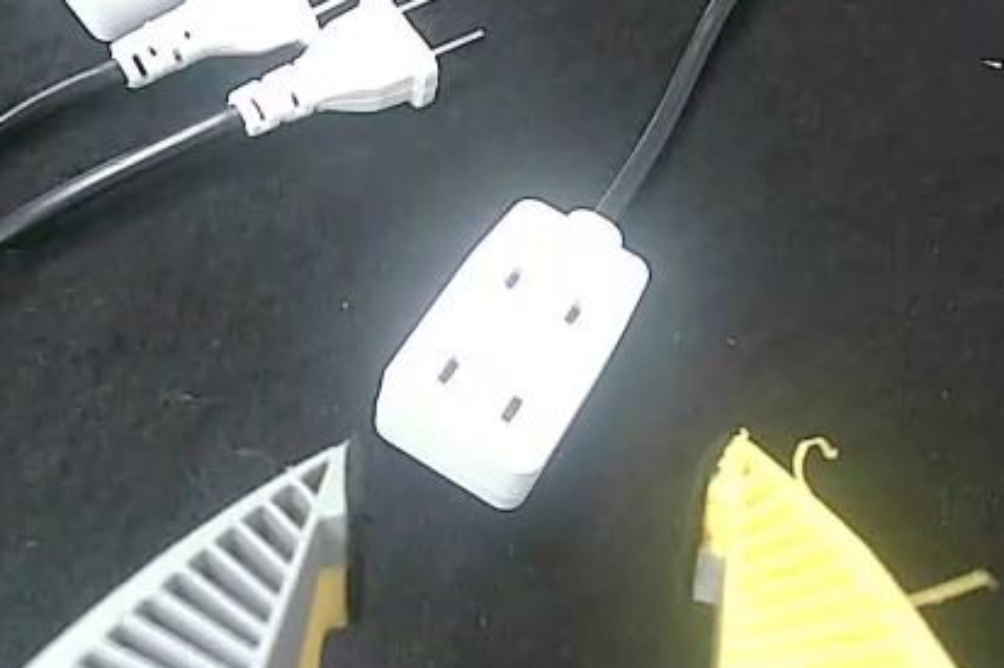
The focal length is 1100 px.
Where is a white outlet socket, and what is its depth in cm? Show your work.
Position in the image: (516, 343)
Edge pixels: (438, 295), (592, 388)
Span in pixels = √((592 - 438)² + (388 - 295)²) = 180 px
Real span ≈ 3.0 cm
Distance = focal length × real span / span in pixels = 1100 × 3.0 / 180 = 18.3 cm
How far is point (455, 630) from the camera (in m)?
0.179
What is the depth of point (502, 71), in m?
0.233
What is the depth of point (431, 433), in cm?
17.6
